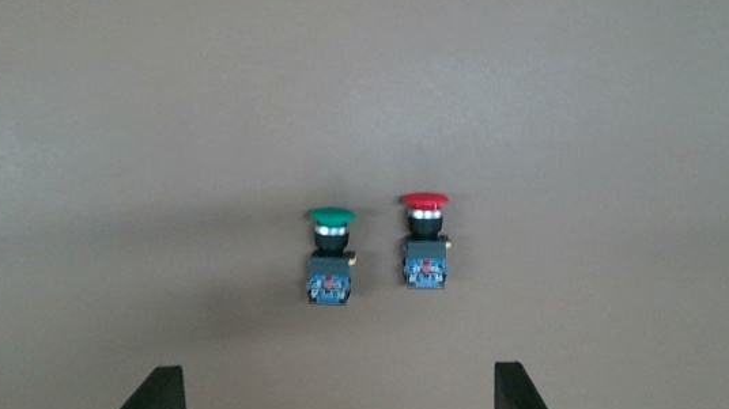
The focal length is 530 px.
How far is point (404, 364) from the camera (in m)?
0.473
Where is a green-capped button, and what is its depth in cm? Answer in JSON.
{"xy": [331, 216], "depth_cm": 43.6}
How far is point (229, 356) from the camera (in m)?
0.471
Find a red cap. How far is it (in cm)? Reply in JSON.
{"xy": [418, 200], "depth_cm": 44.0}
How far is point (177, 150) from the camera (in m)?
0.460
